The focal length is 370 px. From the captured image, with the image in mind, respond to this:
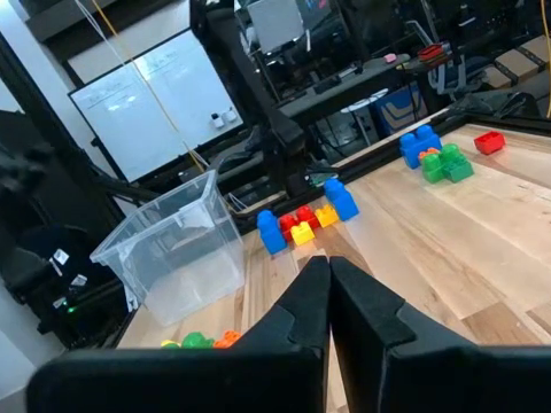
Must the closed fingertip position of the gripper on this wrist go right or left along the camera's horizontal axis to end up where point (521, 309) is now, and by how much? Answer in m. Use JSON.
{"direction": "right", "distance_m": 0.181}

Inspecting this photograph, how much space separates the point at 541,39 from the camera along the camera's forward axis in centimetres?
324.8

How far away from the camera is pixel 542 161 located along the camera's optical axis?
0.46 metres

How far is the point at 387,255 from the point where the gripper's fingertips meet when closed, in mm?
364

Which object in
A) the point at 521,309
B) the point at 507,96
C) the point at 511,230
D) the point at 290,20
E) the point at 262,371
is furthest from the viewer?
the point at 290,20

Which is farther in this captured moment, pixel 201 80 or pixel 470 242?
pixel 201 80

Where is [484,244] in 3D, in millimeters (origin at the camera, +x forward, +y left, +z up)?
(378, -220, -40)

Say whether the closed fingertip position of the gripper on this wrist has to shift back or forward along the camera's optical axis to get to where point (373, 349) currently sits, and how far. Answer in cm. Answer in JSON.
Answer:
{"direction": "back", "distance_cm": 4.5}

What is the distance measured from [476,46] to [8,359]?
3450 mm

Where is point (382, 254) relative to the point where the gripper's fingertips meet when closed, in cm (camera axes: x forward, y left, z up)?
(34.8, -11.7, -4.0)

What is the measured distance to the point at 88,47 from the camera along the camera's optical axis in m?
3.41

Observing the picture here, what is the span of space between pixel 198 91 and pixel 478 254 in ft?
11.13

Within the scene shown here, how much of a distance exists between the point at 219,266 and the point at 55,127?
44.5 cm

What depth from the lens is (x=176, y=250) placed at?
1.721 feet

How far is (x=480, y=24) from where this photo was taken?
2.14 meters

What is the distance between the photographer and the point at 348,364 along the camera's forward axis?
8.1 cm

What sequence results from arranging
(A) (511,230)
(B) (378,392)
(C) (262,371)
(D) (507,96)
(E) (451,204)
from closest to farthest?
(C) (262,371) < (B) (378,392) < (A) (511,230) < (E) (451,204) < (D) (507,96)

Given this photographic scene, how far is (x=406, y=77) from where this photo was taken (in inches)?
40.95

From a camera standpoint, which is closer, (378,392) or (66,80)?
(378,392)

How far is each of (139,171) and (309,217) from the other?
3224 millimetres

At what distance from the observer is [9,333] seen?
7.705ft

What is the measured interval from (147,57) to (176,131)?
26.87 inches

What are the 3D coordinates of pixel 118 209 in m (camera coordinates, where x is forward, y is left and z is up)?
(0.775, 0.318, -0.006)

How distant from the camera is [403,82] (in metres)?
1.05

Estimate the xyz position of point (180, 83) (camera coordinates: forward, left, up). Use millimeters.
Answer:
(3424, 854, 1120)

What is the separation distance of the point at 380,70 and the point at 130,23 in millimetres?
3084

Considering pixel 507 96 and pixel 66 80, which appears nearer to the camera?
pixel 507 96
